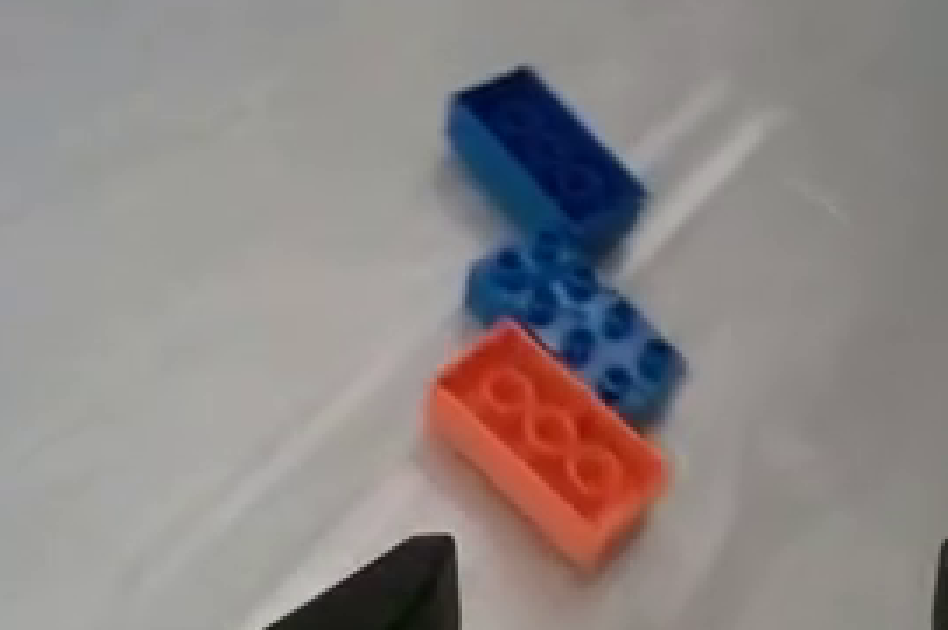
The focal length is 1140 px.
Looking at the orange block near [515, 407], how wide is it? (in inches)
My estimate is 1.5 inches.

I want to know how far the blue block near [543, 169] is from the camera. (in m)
Around 0.358 meters.

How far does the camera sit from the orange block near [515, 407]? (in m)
Around 0.307 meters.

